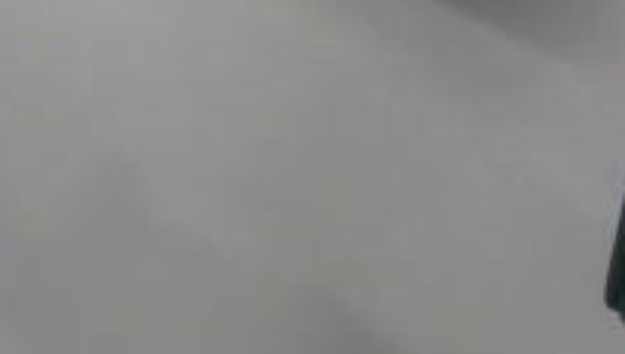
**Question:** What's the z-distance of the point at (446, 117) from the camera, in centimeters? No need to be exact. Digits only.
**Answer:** 18

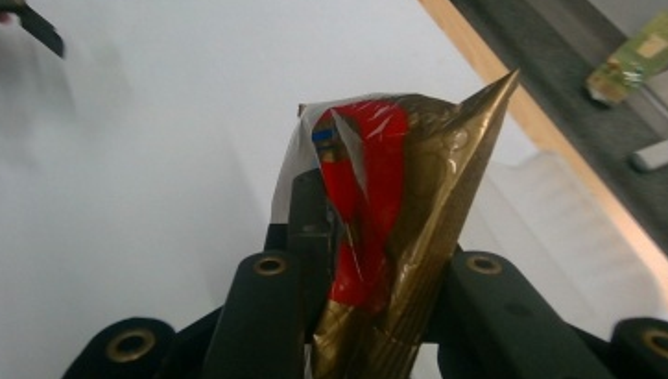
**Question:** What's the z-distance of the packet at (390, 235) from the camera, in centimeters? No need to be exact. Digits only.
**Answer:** 8

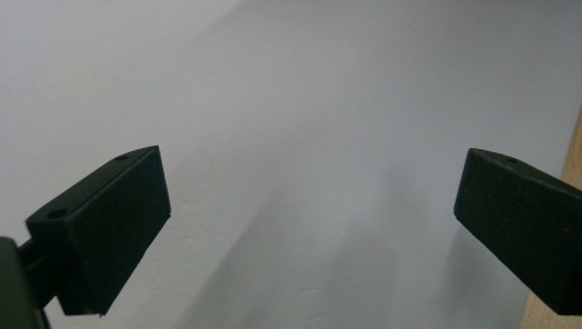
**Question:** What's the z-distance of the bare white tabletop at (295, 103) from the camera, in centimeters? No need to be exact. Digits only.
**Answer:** 17

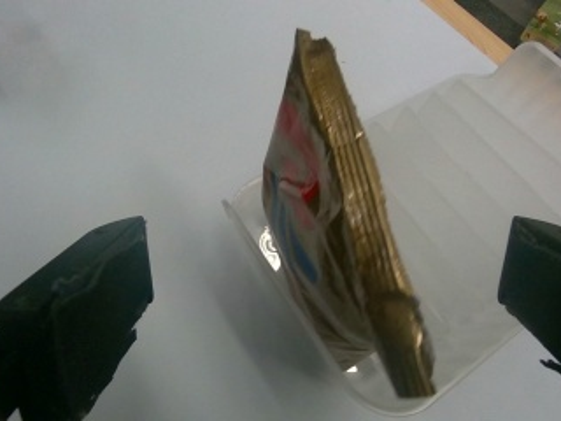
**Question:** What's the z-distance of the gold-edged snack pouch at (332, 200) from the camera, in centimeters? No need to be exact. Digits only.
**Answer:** 9

